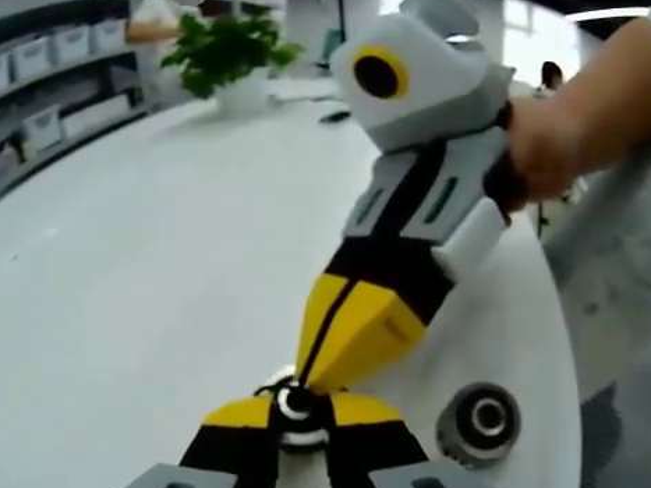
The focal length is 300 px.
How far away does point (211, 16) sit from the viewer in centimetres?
238.9

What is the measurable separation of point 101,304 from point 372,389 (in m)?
0.207

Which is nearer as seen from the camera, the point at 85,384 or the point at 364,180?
the point at 85,384

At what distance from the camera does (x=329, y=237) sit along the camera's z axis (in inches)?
9.70

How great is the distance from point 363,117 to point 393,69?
36 mm

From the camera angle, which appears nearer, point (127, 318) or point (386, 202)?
point (386, 202)

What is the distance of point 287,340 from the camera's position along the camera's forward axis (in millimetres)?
165

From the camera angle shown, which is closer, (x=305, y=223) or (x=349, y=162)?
(x=305, y=223)

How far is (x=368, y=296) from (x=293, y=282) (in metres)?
0.110

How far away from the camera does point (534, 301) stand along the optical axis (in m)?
0.183

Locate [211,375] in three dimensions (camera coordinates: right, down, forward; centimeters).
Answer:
(-6.2, 7.3, 14.2)

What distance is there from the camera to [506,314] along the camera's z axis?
0.176m

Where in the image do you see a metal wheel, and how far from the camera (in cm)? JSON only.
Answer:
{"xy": [296, 405], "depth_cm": 11.6}

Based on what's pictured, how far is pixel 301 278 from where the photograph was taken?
0.681ft

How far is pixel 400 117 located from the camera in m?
0.129

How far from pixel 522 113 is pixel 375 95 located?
0.255 ft

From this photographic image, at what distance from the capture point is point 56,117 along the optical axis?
1.265 meters

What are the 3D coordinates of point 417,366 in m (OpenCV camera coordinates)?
(0.053, 0.067, 0.150)
